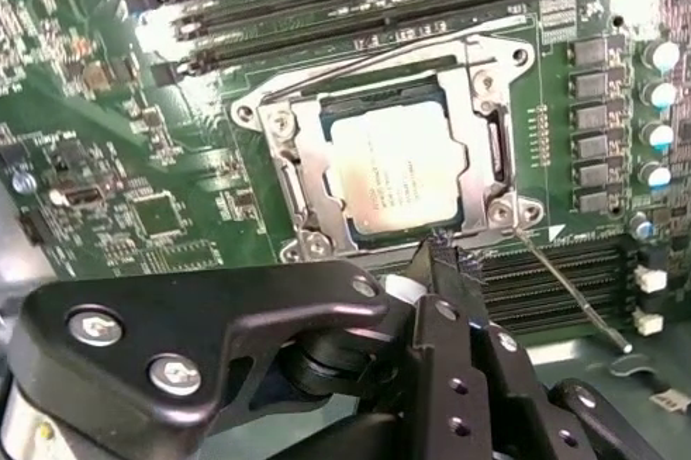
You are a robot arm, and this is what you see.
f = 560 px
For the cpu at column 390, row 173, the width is 49 millimetres.
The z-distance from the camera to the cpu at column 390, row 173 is 195 millimetres.
